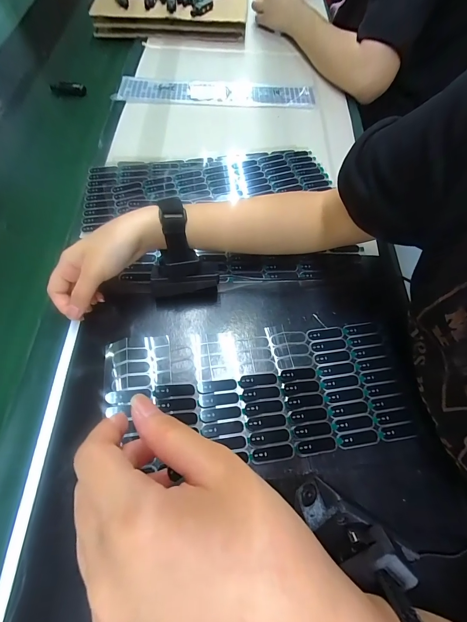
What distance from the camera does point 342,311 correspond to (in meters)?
0.348

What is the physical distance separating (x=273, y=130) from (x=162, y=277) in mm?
382

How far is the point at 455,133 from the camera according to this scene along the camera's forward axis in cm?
19.9

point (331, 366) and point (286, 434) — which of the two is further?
point (331, 366)

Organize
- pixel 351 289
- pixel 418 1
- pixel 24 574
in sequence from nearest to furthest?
pixel 24 574, pixel 351 289, pixel 418 1

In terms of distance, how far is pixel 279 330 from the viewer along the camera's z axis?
33.1cm

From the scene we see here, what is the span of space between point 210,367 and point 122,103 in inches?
18.97

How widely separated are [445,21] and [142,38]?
0.555 m

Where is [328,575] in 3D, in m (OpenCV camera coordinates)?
(0.032, 0.089, 0.104)

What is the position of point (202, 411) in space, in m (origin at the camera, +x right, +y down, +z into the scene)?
(-0.029, 0.093, 0.285)

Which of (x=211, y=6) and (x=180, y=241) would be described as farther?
(x=211, y=6)

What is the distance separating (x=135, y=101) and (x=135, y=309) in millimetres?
390

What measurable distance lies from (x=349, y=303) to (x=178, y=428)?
0.903 feet

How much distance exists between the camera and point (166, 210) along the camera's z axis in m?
0.293

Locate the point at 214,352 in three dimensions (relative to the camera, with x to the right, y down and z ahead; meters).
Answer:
(-0.019, 0.043, 0.315)

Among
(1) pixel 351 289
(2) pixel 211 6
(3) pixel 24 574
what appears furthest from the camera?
(2) pixel 211 6

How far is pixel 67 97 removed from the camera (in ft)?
1.778

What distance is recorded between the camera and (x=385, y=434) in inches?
11.32

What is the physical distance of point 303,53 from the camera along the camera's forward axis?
58.4 cm

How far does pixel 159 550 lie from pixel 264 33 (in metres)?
0.829

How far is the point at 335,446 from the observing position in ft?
0.917

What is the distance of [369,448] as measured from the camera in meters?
0.282
